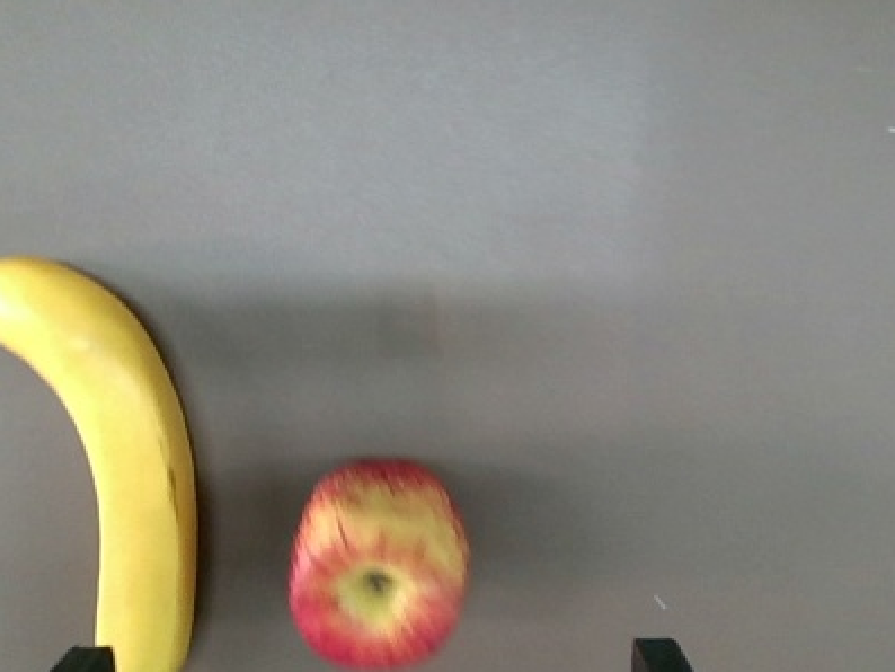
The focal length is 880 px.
> In a mirror-image copy of this photo, is the banana to the left or right of the apple?
Right
> Tracing a straight line with your finger from the apple toward the banana, do you move left or right?
Left
> If this photo were flipped upside down, would the banana appear below the apple?
Yes
